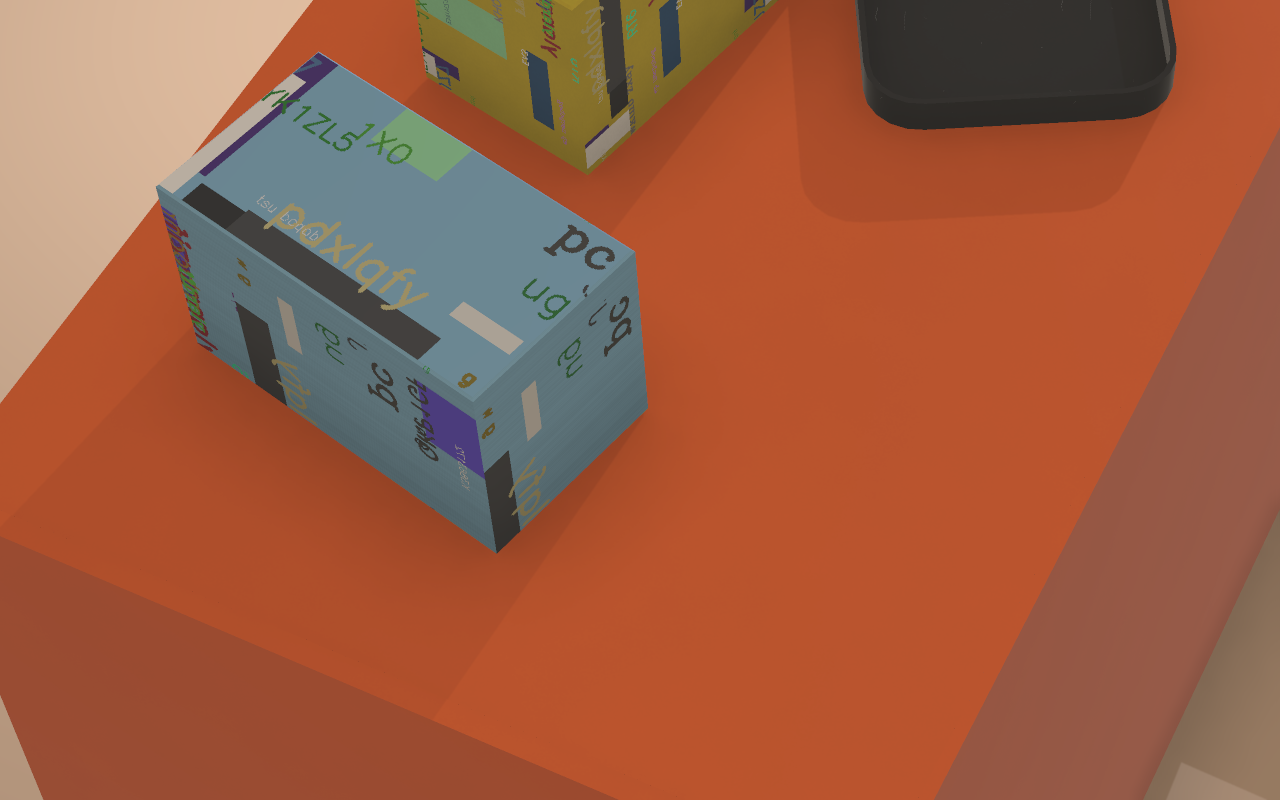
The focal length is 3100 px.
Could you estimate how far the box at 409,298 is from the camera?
Approx. 2.9 feet.

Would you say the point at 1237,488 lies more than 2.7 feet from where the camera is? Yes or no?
Yes.

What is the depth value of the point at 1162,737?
Approx. 4.1 feet.

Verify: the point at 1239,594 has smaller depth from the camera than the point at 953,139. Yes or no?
No.

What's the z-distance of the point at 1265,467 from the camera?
Approx. 4.1 feet.

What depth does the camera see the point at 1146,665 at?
Approx. 3.7 feet.

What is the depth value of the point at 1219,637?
Approx. 4.3 feet.

